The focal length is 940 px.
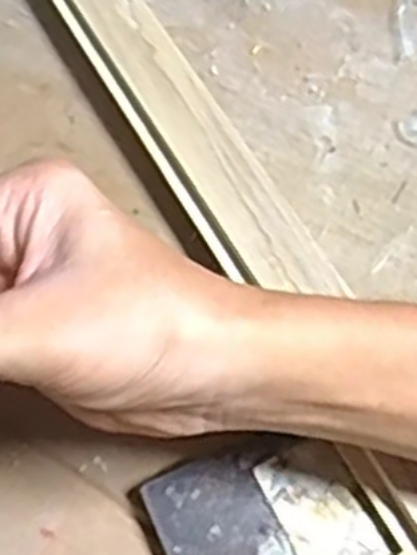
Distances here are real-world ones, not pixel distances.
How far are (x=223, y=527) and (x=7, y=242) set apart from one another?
0.15 metres

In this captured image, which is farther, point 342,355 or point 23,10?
point 23,10

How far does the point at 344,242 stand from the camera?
1.452 feet

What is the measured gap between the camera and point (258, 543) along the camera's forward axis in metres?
0.36

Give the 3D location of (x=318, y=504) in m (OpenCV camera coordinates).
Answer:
(0.042, 0.086, 0.367)

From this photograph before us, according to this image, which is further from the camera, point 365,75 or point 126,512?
point 365,75

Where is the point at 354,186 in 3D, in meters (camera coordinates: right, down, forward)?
(0.072, -0.045, 0.461)

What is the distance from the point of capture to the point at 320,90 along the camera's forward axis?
49.5 cm

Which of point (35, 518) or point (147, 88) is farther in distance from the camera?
point (147, 88)

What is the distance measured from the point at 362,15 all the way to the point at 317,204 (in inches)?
5.60

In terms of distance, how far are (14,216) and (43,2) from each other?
0.28 meters

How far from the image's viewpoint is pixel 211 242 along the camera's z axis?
0.42 metres

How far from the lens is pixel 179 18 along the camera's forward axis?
20.45 inches

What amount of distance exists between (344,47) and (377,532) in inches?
10.70

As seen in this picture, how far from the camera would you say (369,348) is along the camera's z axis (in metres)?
0.29

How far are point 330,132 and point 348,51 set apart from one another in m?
0.06

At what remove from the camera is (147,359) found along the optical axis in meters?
0.26

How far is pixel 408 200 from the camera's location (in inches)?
17.99

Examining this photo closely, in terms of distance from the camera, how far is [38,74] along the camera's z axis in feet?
1.64

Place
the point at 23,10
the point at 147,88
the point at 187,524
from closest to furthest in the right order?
the point at 187,524
the point at 147,88
the point at 23,10

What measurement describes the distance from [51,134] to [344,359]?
0.24 meters

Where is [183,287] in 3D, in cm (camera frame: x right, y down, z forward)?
(-0.7, 0.3, 27.1)

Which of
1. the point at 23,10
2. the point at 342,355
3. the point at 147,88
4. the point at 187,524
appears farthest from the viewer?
the point at 23,10
